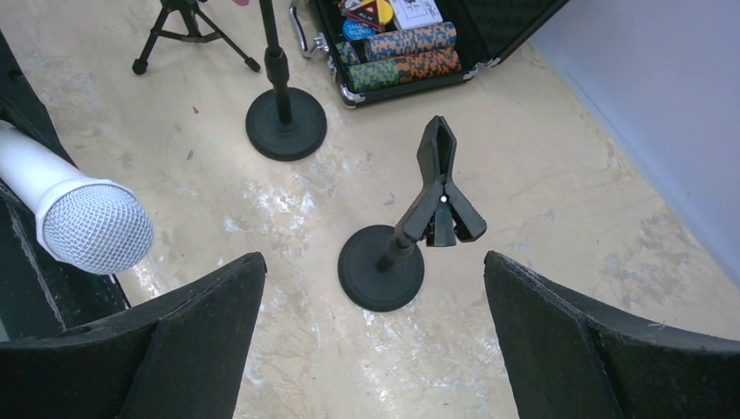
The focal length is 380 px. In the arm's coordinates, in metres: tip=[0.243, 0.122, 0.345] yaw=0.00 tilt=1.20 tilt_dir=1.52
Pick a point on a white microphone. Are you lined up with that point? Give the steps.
White microphone: pixel (93, 222)
Going straight down, the gripper lands at: (336, 340)
Offset right in the image ≈ -0.135 m
Offset up in the image ≈ 0.035 m
Image right, in the arm's axes = (cos(yaw), sin(yaw)) = (cos(0.00), sin(0.00)) = (1.000, 0.000)
Image up, in the arm's axes = (-sin(yaw), cos(yaw)) = (0.000, 1.000)
Move = offset right * image right + offset up * image up = -0.135 * (1.000, 0.000) + 0.035 * (0.000, 1.000) = (-0.135, 0.035) m
Target = tip + move = (0.243, 0.122) + (-0.135, 0.035) = (0.108, 0.157) m
Length of the move = sqrt((-0.135)^2 + 0.035^2) = 0.139 m
Lined up (within 0.02 m)? 0.139 >= 0.02, so no
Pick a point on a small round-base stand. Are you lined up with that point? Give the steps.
Small round-base stand: pixel (381, 285)
Going straight down, the gripper lands at: (336, 340)
Offset right in the image ≈ 0.051 m
Offset up in the image ≈ 0.063 m
Image right, in the arm's axes = (cos(yaw), sin(yaw)) = (cos(0.00), sin(0.00)) = (1.000, 0.000)
Image up, in the arm's axes = (-sin(yaw), cos(yaw)) = (0.000, 1.000)
Move = offset right * image right + offset up * image up = 0.051 * (1.000, 0.000) + 0.063 * (0.000, 1.000) = (0.051, 0.063) m
Target = tip + move = (0.243, 0.122) + (0.051, 0.063) = (0.294, 0.185) m
Length of the move = sqrt(0.051^2 + 0.063^2) = 0.081 m
Lined up (within 0.02 m)? 0.081 >= 0.02, so no
